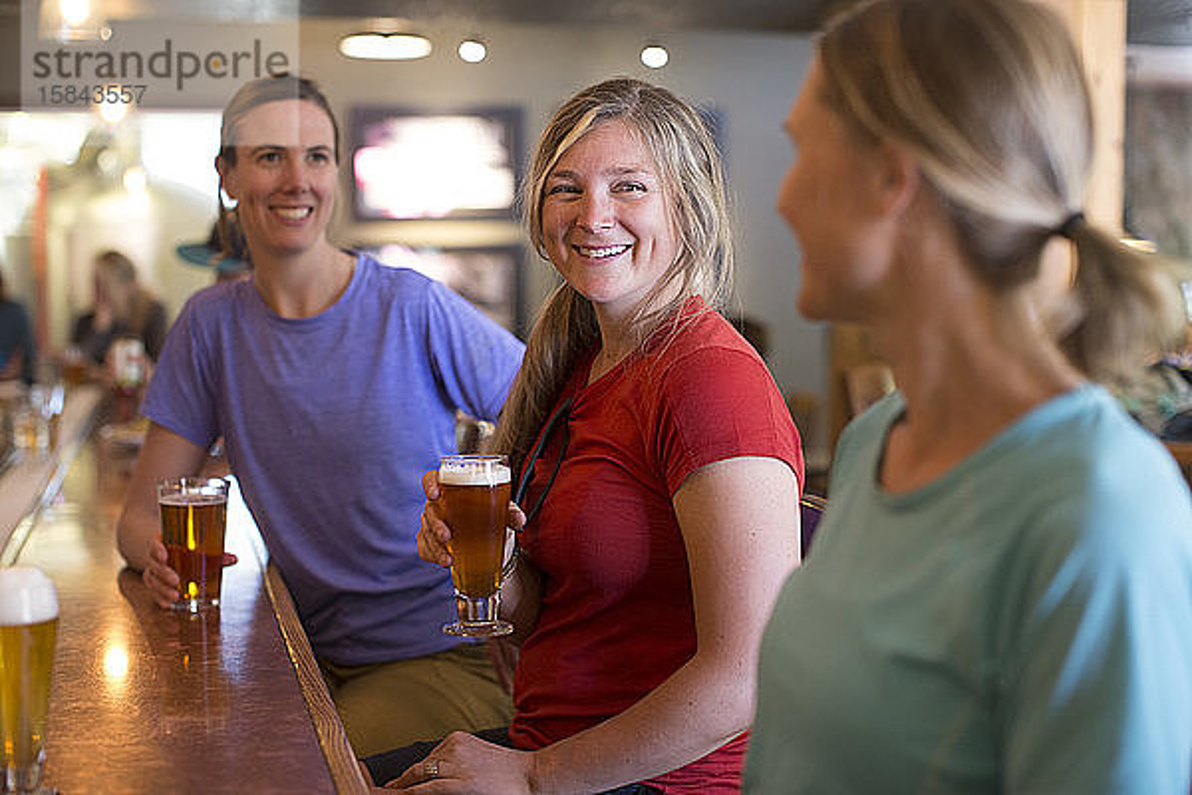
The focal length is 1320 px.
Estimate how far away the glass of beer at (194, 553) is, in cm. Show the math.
Edges: (194, 477), (194, 611)
Real span ≈ 18.0 cm
Span in pixels = 611 - 477 = 134 px
Depth = focal length * real span / span in pixels = 1320 * 18.0 / 134 = 177.3 cm
